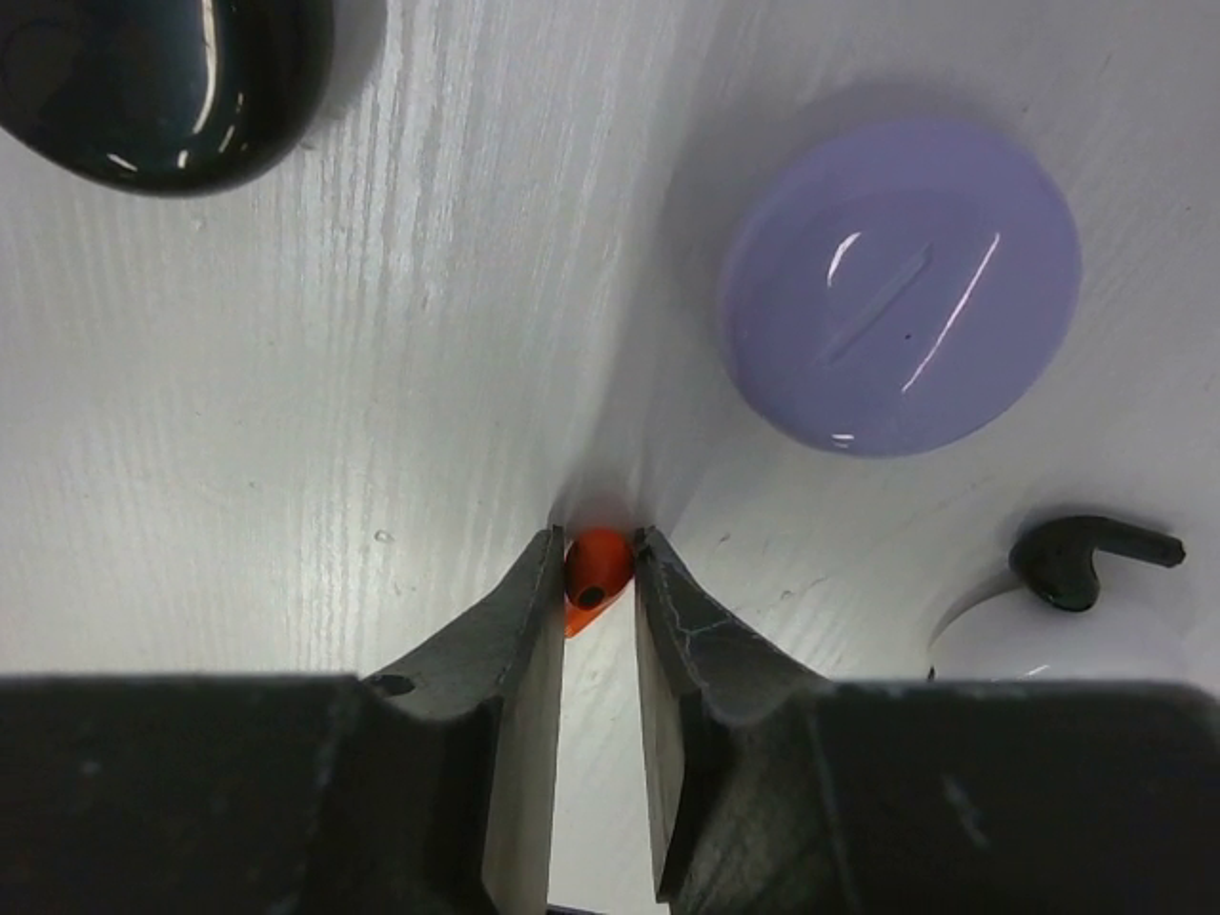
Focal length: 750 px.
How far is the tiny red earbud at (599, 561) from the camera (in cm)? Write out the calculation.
Actual size ~ 1.8 cm
Edge pixels: (599, 527), (599, 614)
Size in the image = 614 - 527 = 87 px
Depth = focal length * actual size / size in the image = 750 * 1.8 / 87 = 15.5 cm
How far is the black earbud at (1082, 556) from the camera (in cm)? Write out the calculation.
Actual size ~ 2.5 cm
Edge pixels: (1025, 585), (1143, 526)
Size in the image = sqrt((1143 - 1025)**2 + (585 - 526)**2) = 132 px
Depth = focal length * actual size / size in the image = 750 * 2.5 / 132 = 14.2 cm
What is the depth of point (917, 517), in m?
0.14
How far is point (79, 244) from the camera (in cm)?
11.8
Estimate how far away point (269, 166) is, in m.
0.10
